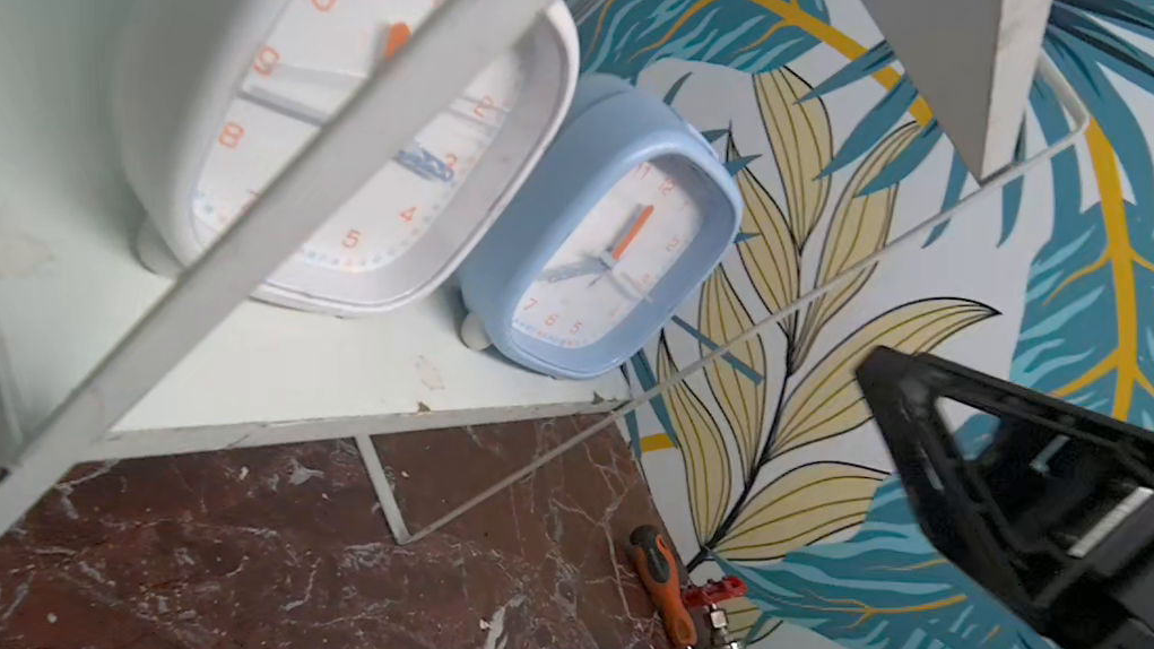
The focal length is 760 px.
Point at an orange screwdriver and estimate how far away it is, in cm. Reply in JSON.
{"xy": [651, 548], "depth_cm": 65.9}
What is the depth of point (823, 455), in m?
0.734
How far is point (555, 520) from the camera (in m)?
0.601
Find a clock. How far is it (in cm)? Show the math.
Pixel: (614, 233)
Edge pixels: (526, 367), (683, 120)
Size in pixels = √((683 - 526)² + (367 - 120)²) = 293 px
Real size ≈ 9.3 cm
Distance from the camera = focal length · real size / size in pixels = 760 · 9.3 / 293 = 24.1 cm
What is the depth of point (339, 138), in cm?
9.1
